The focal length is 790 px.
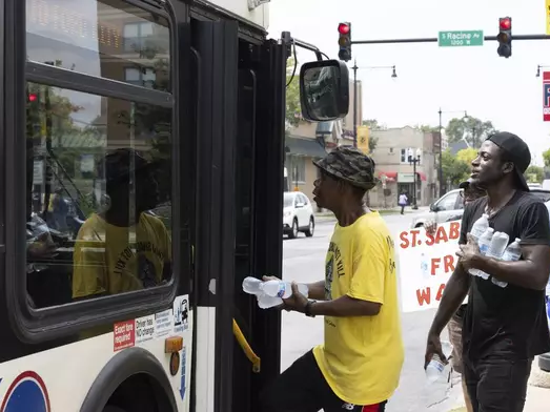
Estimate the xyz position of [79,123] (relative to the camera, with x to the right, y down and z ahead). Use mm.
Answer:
(-672, -284, 2725)

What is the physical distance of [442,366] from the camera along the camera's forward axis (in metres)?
3.92

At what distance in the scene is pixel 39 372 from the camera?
7.94ft

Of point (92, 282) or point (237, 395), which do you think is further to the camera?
point (237, 395)

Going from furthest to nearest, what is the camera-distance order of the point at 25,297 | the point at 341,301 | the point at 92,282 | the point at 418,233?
the point at 418,233 → the point at 341,301 → the point at 92,282 → the point at 25,297

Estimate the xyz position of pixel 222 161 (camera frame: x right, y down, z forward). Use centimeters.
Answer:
(-23, -20, 347)

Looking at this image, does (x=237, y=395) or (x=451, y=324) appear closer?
(x=237, y=395)

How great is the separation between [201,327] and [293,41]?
1.83 meters

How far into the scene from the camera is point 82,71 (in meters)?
2.64

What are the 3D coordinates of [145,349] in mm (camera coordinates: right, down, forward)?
(-502, 557, 3082)

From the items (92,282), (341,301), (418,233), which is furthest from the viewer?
(418,233)

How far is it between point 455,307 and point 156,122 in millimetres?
1882

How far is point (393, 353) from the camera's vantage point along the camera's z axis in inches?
145

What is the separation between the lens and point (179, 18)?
329cm

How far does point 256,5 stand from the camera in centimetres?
417

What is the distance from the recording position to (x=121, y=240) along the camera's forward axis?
3116mm

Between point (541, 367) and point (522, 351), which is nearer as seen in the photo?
point (522, 351)

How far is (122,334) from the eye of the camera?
2.92 metres

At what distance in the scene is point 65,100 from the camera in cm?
260

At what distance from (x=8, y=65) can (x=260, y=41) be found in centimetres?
225

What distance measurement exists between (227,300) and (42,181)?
4.05 ft

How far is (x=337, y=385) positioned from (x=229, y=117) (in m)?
1.34

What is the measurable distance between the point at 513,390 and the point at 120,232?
1.96 meters
